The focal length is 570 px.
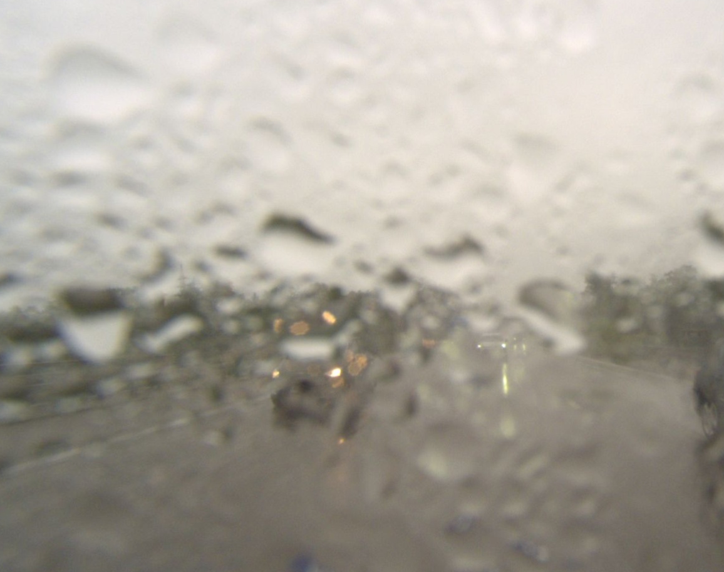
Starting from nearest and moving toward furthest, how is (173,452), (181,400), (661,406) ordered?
1. (661,406)
2. (173,452)
3. (181,400)

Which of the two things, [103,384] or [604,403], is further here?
[103,384]

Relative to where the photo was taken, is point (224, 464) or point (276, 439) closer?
point (224, 464)

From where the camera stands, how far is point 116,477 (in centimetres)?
780

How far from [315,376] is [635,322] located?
26.6m

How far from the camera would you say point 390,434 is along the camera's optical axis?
955 cm

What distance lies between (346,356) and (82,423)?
5681mm

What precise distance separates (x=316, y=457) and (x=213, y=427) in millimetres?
4003

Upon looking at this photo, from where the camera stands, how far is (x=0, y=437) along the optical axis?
11.8 meters

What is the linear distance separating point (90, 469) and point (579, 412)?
8.02 m

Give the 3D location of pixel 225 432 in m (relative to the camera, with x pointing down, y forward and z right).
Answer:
(2.69, 10.84, -2.31)

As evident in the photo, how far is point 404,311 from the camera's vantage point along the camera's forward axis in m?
72.3

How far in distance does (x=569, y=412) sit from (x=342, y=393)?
17.0 ft

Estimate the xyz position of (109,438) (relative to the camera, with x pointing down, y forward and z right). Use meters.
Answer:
(2.72, 10.93, -4.19)

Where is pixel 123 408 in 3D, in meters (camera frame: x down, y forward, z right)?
(3.11, 15.43, -5.60)

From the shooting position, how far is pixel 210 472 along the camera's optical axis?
7.68 metres

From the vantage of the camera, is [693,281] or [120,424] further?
[693,281]

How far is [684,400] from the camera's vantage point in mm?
7162

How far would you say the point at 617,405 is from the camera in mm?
10176

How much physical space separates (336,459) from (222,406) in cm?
783

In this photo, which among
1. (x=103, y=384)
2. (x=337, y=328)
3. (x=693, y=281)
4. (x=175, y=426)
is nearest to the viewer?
(x=175, y=426)

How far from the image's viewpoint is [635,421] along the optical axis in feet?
29.1

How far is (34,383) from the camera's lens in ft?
46.3
